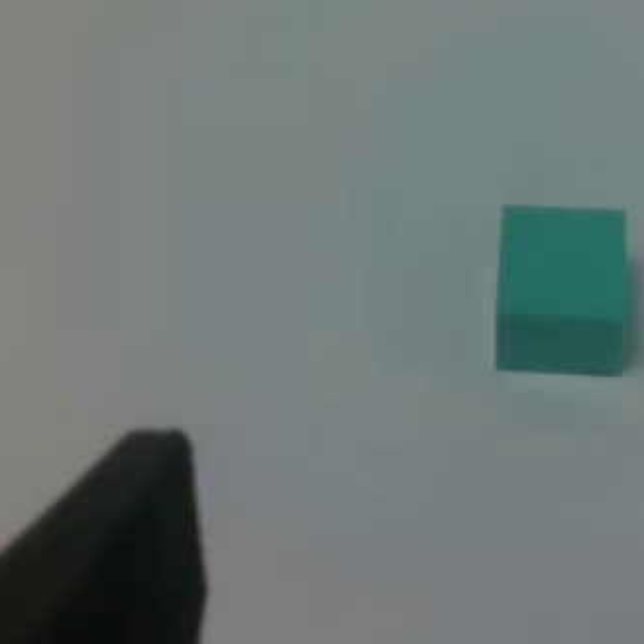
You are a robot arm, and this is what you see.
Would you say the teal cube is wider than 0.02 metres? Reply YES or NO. YES.
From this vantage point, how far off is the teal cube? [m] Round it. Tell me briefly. The depth is 0.37 metres.
